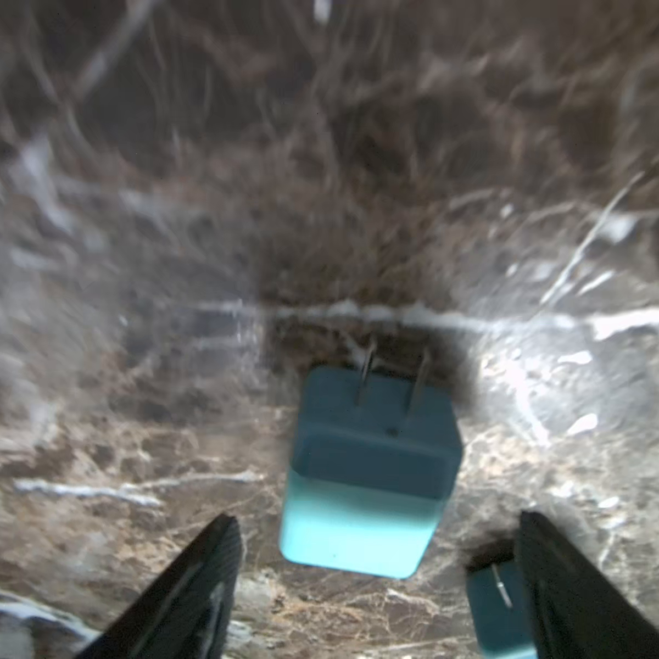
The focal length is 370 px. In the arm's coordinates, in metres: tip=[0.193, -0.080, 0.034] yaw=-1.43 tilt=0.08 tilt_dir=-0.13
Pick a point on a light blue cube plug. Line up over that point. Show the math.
Light blue cube plug: at (376, 461)
Going straight down, the gripper lands at: (375, 531)
Error right in the picture ≈ 0.000 m
Error up in the picture ≈ 0.023 m
Picture right, in the arm's axes = (cos(yaw), sin(yaw)) = (cos(-1.43), sin(-1.43)) = (0.140, -0.990)
Picture up, in the arm's axes = (-sin(yaw), cos(yaw)) = (0.990, 0.140)
Move = error right * picture right + error up * picture up = 0.000 * (0.140, -0.990) + 0.023 * (0.990, 0.140) = (0.023, 0.003) m
Target = tip + move = (0.193, -0.080) + (0.023, 0.003) = (0.216, -0.077) m
Distance to move = sqrt(0.023^2 + 0.003^2) = 0.023 m
Lined up to begin with (within 0.02 m)? 0.023 >= 0.02, so no
